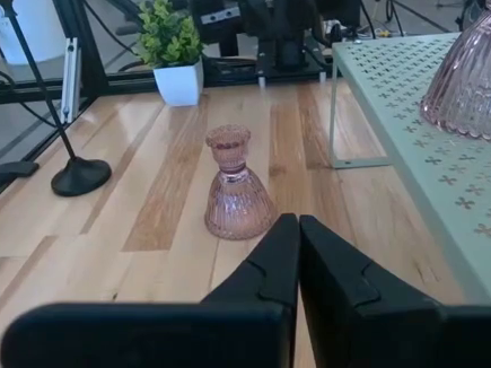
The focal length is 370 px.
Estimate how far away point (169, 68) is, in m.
0.553
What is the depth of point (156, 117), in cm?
56.8
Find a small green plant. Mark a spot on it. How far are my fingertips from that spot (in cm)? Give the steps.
Where the fingertips would meet: at (299, 230), depth ~ 10.9 cm
Small green plant: at (168, 41), depth ~ 53.9 cm
Forward = object depth - fingertip depth = 53.9 - 10.9 = 43.0 cm
Right of the fingertips ~ -14.9 cm
Down from the fingertips ~ -20.4 cm
Distance = sqrt(forward**2 + right**2 + down**2) = sqrt(43.0**2 + (-14.9)**2 + (-20.4)**2) = 49.9 cm
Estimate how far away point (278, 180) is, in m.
0.405
